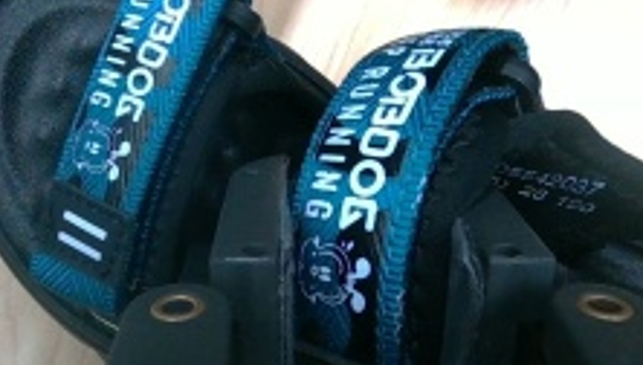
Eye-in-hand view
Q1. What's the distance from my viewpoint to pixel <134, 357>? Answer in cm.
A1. 6.8 cm or so.

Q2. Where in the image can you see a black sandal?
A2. <131, 169>

